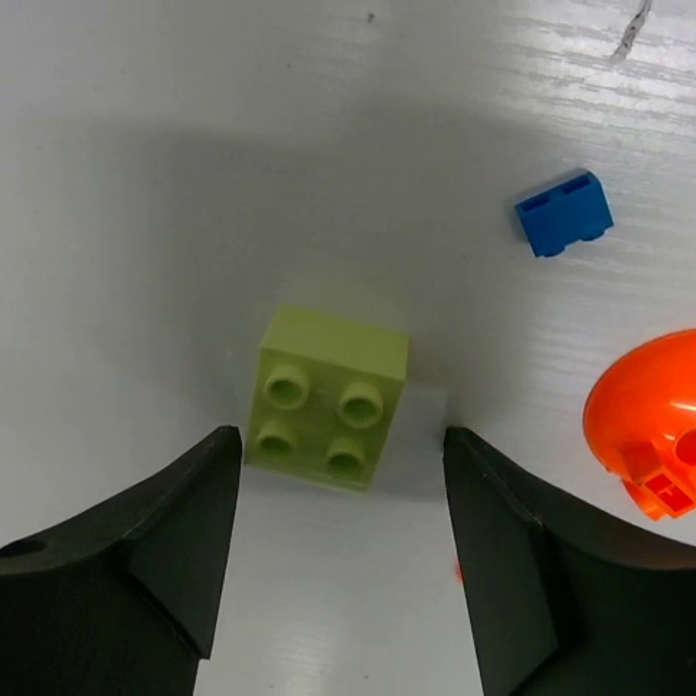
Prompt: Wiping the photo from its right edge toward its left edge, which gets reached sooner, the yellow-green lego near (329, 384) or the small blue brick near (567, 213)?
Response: The small blue brick.

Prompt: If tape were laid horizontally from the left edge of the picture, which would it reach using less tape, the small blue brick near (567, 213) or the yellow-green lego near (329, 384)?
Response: The yellow-green lego.

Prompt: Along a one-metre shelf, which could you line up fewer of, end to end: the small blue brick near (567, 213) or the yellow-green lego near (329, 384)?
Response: The yellow-green lego.

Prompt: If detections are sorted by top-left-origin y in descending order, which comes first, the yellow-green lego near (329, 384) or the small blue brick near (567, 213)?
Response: The yellow-green lego.

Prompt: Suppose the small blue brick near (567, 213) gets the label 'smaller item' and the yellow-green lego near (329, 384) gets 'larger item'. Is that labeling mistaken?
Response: No.

